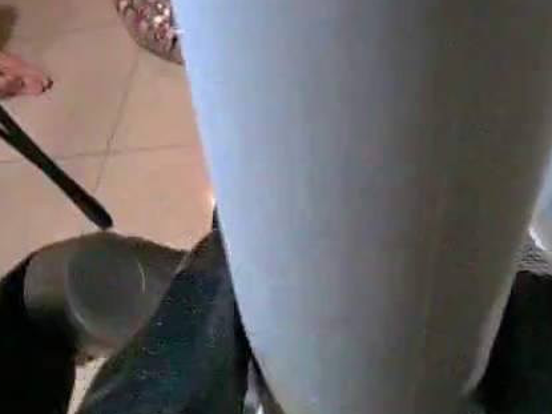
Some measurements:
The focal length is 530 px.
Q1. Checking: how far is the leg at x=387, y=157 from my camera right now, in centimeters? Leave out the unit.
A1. 4.8

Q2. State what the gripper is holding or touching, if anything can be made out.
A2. Unclear; possibly the pale tapered object

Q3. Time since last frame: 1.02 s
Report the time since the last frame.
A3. The time since the last frame is 1.02 s.

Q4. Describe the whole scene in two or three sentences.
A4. A smooth, pale grey-white object with tapering sides fills much of the view. Behind it is a beige tiled floor, with part of a bare foot, a thin black rod and a sparkly, patterned item near the upper left. Dark material and a rounded, greyish translucent shape appear toward the bottom.

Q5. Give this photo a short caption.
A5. Pale tapered object above a tiled floor

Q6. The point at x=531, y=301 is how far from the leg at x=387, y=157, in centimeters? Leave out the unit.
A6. 4.3

